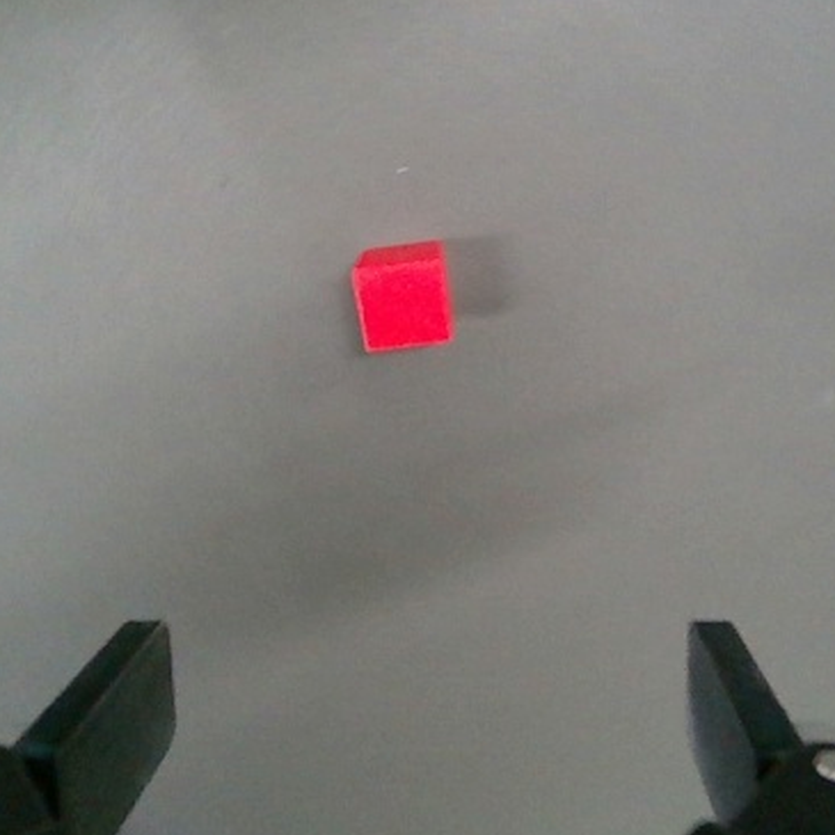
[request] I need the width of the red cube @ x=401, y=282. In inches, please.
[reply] I'd say 1.4 in.
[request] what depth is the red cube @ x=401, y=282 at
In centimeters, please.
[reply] The camera is 35.2 cm from the red cube @ x=401, y=282.
